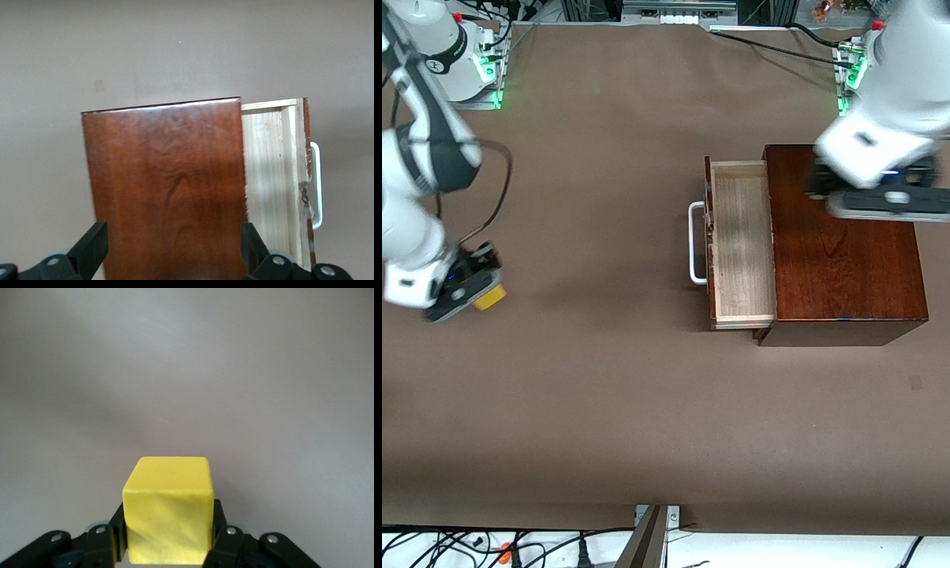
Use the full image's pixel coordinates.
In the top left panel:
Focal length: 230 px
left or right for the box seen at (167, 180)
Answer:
Looks like left.
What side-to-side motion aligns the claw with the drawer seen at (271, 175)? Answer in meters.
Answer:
Around 0.173 m to the right.
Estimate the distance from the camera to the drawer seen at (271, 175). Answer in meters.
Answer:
Somewhere near 0.444 m.
